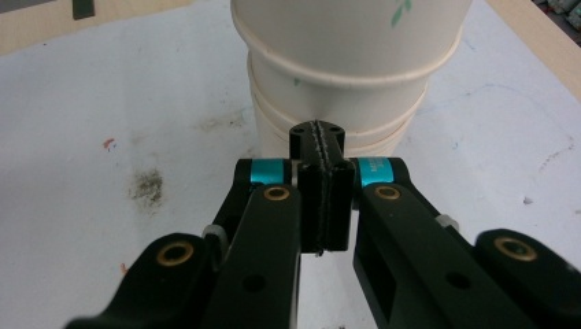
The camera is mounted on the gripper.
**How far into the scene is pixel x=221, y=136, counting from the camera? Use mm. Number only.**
225

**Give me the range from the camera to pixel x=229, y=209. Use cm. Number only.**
8.2

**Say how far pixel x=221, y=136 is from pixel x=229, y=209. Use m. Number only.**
0.150

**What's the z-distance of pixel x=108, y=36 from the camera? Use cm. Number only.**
26.7

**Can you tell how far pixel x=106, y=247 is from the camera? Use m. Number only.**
0.192

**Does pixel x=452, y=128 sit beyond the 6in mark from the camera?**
yes

